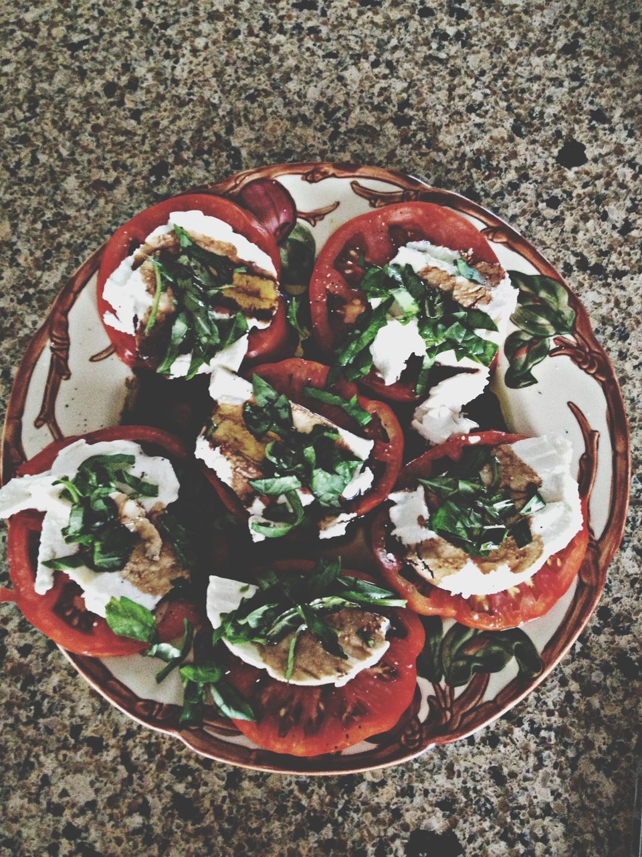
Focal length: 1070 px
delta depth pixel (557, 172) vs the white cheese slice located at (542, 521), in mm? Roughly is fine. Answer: 86 millimeters
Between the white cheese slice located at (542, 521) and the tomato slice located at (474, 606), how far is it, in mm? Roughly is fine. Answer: 48 millimeters
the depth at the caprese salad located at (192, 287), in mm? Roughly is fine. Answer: 466 millimeters
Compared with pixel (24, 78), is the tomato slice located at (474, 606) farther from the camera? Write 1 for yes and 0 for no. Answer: 0
